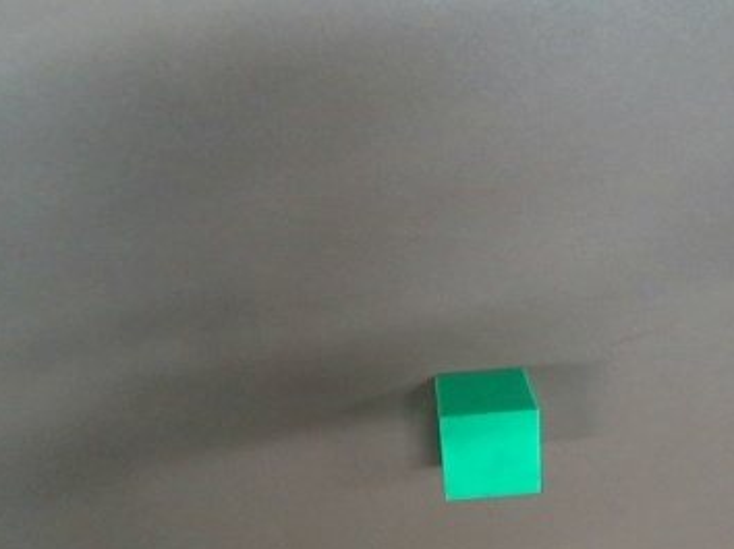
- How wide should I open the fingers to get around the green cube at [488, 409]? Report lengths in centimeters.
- approximately 3.6 cm
